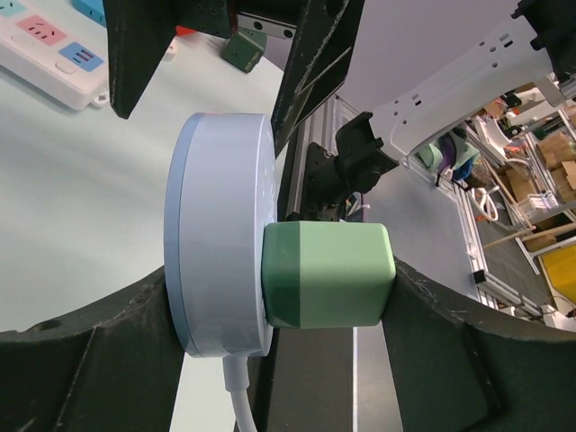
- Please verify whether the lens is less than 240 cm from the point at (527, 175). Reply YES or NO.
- NO
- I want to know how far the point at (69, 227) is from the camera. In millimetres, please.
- 328 mm
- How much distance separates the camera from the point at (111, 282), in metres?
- 0.329 m
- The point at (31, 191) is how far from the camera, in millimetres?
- 321 mm
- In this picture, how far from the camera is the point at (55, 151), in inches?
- 13.8 in
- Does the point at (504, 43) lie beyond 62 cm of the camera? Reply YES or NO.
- NO
